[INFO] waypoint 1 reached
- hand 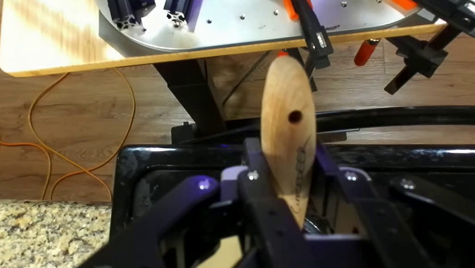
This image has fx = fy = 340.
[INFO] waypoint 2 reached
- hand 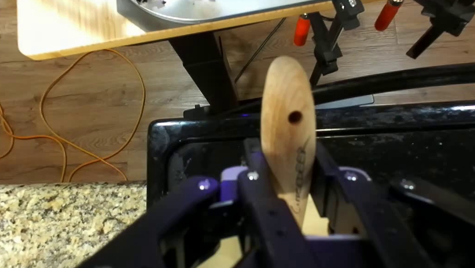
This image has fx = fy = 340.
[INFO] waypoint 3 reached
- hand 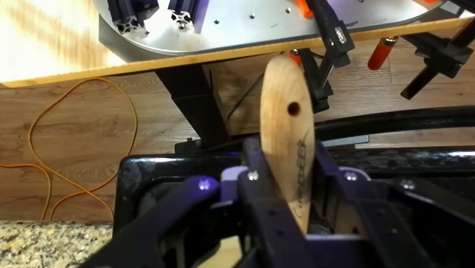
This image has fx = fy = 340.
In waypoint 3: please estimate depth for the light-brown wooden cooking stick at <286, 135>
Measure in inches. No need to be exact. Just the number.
6
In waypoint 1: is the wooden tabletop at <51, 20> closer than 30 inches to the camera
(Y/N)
Y
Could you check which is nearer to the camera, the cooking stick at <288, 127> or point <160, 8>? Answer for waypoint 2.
cooking stick at <288, 127>
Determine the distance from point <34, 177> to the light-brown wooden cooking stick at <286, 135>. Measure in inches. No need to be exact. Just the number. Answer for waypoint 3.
55
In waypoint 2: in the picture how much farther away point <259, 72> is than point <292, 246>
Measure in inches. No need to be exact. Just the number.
48
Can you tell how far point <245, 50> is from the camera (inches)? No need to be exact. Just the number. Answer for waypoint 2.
52
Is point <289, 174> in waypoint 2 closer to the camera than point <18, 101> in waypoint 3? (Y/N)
Y
